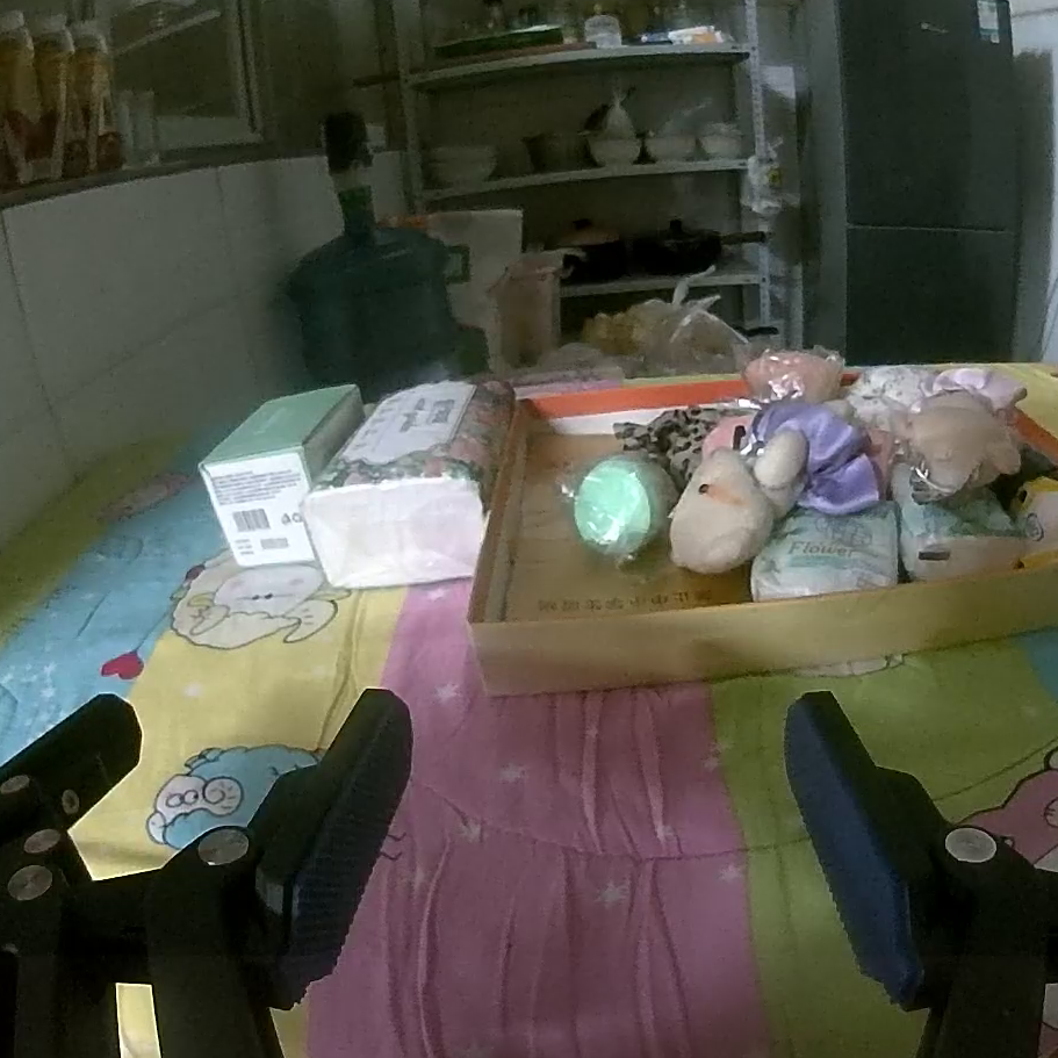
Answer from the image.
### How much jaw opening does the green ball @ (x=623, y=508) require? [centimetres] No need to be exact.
That'd be about 4 cm.

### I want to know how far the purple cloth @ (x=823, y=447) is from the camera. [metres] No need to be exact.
It's about 0.28 m away.

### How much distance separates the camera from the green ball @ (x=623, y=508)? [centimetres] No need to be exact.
It's roughly 31 cm from the lens.

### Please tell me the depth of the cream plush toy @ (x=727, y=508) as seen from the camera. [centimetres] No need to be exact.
27 cm.

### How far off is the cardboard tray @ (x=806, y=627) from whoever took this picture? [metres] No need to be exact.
Close to 0.24 m.

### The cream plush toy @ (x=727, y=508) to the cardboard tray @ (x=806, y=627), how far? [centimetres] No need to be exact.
Roughly 6 cm.

